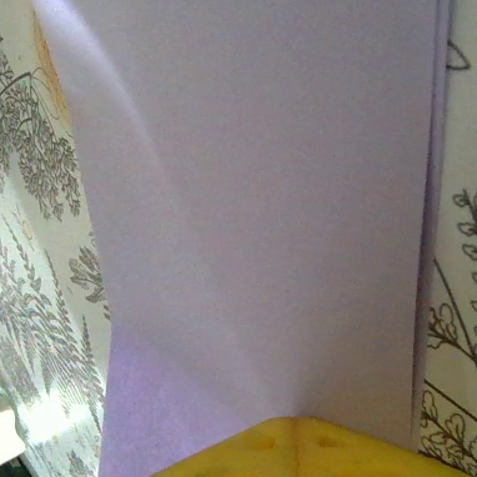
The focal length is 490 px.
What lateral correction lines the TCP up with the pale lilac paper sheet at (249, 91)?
0.3 in to the left
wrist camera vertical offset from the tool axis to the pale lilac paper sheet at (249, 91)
2.5 in up
